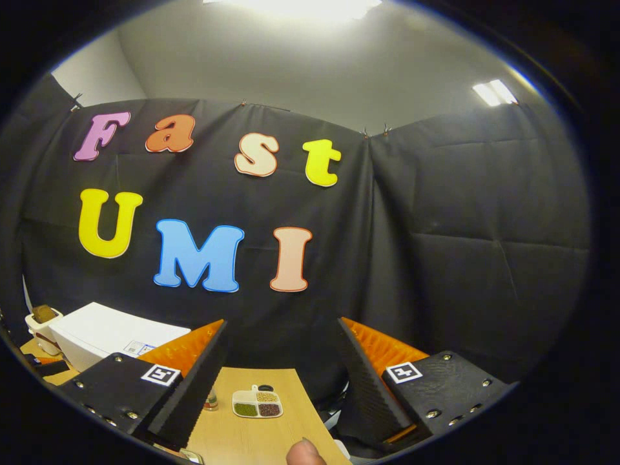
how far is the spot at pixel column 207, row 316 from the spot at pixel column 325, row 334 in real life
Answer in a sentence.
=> The Euclidean distance from the spot at pixel column 325, row 334 to the spot at pixel column 207, row 316 measures 49.2 centimeters.
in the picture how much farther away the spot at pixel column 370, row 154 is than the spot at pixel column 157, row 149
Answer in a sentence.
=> The distance from the camera to the spot at pixel column 370, row 154 exceeds that to the spot at pixel column 157, row 149 by 40.8 centimeters.
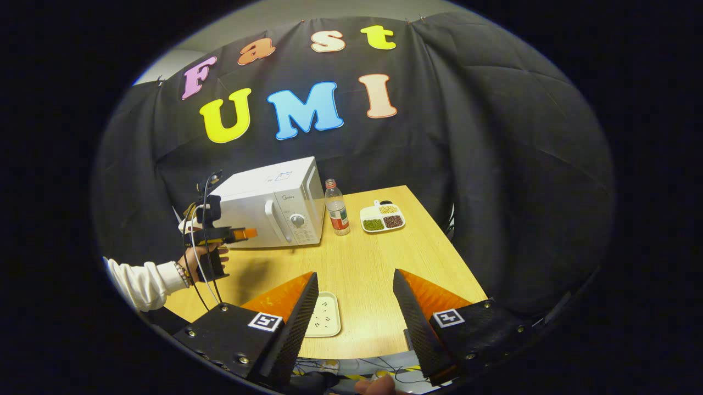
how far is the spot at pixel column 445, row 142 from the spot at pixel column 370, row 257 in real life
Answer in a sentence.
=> The Euclidean distance from the spot at pixel column 370, row 257 to the spot at pixel column 445, row 142 measures 72.5 centimeters.
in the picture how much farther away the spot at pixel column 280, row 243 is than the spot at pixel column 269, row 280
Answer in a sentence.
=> The distance from the camera to the spot at pixel column 280, row 243 exceeds that to the spot at pixel column 269, row 280 by 11.0 centimeters.
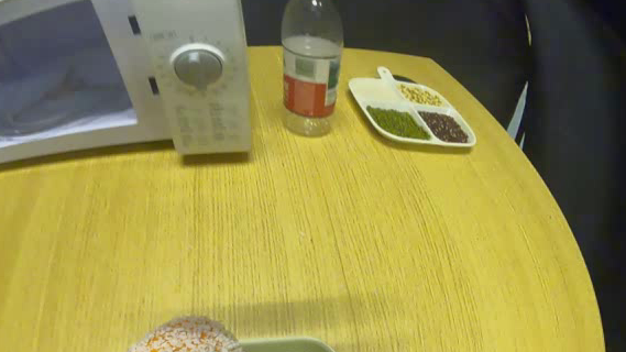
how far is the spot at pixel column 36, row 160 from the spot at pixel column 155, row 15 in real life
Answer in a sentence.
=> The Euclidean distance from the spot at pixel column 155, row 15 to the spot at pixel column 36, row 160 measures 27.9 centimeters.
